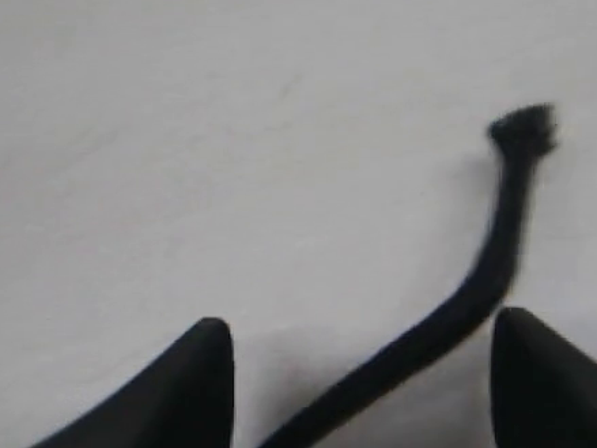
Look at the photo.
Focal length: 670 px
Looking through the camera, the spot at pixel (136, 202) is about 16.5 centimetres away.
The spot at pixel (142, 184) is more remote from the camera than the spot at pixel (332, 379) by 2.2 centimetres.
Of the spot at pixel (359, 226) and the spot at pixel (192, 416), the one with the larger depth is the spot at pixel (359, 226).
